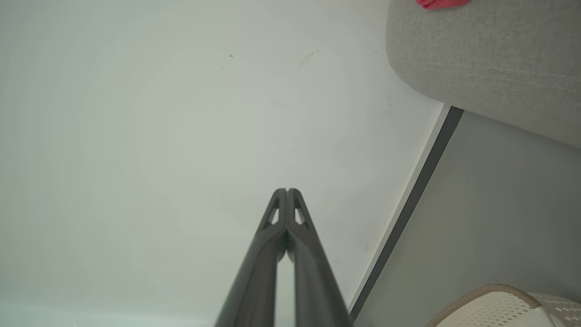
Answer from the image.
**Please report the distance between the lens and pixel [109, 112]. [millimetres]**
Looks like 520 millimetres.

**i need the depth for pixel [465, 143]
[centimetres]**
Its depth is about 55.4 centimetres.

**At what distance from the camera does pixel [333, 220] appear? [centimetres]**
70.4 centimetres, roughly.

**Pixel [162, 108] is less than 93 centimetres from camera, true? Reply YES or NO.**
YES

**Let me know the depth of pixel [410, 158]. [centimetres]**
It's about 61.4 centimetres away.

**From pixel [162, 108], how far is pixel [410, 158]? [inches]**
25.9 inches

